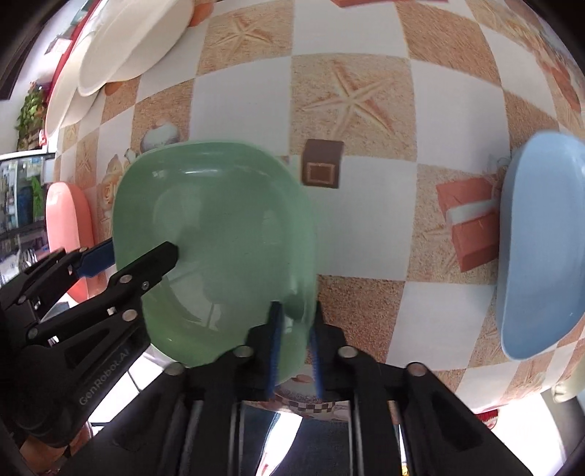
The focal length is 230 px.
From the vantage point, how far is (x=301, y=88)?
9.6cm

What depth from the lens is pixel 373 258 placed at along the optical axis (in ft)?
0.350

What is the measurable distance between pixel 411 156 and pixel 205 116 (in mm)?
116

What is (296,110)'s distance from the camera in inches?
3.93

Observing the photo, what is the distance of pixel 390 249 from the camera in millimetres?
103

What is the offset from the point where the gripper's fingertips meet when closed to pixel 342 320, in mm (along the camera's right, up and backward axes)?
(28, -1, 10)

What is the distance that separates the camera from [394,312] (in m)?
0.110

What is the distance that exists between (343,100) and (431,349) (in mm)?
146

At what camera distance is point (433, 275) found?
10.0cm

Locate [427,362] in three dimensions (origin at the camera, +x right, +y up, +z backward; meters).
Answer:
(0.085, -0.068, -0.110)

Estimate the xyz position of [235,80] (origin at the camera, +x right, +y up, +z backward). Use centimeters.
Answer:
(-3.2, 10.0, -10.1)

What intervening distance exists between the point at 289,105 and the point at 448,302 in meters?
0.135

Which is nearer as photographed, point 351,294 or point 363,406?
point 363,406

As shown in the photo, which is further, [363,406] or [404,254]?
[404,254]

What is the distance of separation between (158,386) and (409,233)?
4.80 inches

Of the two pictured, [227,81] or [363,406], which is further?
[227,81]

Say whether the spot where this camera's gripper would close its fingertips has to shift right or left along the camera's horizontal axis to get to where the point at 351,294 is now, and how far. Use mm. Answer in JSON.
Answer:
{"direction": "right", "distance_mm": 31}

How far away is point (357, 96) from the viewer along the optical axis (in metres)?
0.090

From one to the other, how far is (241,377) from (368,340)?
0.079 metres

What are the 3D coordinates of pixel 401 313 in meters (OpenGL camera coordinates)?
(0.060, -0.033, -0.109)

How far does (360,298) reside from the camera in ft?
0.372

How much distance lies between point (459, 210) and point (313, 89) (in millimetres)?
96

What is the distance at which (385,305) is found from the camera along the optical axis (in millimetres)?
110

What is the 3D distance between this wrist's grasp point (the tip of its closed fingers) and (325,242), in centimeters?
4.8

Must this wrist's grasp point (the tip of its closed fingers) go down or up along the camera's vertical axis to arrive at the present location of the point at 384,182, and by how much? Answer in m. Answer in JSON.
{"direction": "up", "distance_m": 0.069}
